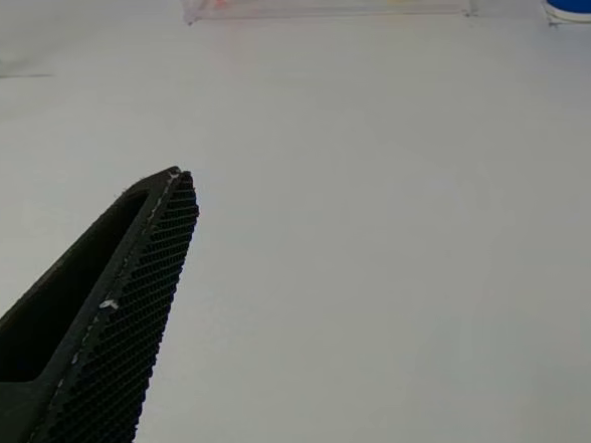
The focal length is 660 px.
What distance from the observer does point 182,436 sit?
0.248m

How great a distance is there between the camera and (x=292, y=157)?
383 mm

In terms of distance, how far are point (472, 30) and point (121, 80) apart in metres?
0.263

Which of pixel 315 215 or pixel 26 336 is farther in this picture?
pixel 315 215

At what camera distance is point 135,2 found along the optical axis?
1.977 feet

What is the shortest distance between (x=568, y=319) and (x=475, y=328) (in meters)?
0.040

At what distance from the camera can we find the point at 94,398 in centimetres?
8.7

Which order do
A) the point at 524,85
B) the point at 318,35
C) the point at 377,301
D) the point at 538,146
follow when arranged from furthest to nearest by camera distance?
1. the point at 318,35
2. the point at 524,85
3. the point at 538,146
4. the point at 377,301

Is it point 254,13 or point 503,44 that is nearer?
point 503,44

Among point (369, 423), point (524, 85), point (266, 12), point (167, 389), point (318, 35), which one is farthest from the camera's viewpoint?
point (266, 12)

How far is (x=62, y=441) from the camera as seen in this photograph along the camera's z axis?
0.078 meters

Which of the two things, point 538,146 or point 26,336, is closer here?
point 26,336

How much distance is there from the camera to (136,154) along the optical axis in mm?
403

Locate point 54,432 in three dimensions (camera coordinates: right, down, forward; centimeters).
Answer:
(-2.6, 2.3, 7.7)

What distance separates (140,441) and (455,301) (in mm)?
137

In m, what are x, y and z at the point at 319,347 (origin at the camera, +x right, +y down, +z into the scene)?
(0.011, 0.052, 0.272)

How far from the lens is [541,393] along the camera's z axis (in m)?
0.239

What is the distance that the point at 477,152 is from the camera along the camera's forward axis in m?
0.367

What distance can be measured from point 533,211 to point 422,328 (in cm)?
9.8

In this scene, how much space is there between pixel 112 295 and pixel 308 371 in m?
0.177

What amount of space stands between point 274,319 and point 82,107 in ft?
0.797

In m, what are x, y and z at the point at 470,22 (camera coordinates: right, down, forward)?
(0.140, -0.159, 0.506)

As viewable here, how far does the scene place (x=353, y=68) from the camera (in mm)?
462
